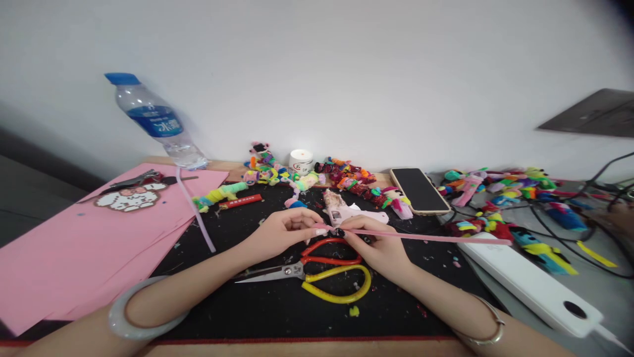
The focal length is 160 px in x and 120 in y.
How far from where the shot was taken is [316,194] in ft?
1.151

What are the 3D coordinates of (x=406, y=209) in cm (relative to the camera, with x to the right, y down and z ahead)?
(18.1, 8.3, 31.5)

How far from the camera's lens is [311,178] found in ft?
1.141

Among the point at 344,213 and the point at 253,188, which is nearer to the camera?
the point at 344,213

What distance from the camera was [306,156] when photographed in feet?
1.156

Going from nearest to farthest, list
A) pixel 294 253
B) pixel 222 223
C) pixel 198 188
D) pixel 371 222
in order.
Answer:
pixel 371 222 → pixel 294 253 → pixel 222 223 → pixel 198 188

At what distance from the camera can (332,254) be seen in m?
0.257

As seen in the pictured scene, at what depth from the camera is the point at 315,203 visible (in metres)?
0.331

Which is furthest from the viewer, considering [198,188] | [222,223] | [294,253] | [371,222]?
[198,188]

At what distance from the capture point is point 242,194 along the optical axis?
335 millimetres

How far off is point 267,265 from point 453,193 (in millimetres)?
456

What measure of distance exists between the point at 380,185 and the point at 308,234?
27.2cm

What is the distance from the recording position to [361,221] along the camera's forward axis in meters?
0.215

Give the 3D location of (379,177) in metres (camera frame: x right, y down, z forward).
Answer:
(0.174, -0.004, 0.435)

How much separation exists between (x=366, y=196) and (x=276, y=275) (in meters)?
0.241

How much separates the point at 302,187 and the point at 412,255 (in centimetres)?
25.8

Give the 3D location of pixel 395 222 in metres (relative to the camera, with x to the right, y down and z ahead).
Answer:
(0.161, 0.119, 0.318)

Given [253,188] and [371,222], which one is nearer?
[371,222]

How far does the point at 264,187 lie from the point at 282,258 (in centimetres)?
18.9

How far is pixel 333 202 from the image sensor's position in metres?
0.307

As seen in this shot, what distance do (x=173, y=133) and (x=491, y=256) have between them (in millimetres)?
612

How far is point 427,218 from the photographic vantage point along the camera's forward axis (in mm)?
336

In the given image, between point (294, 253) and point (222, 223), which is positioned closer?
point (294, 253)
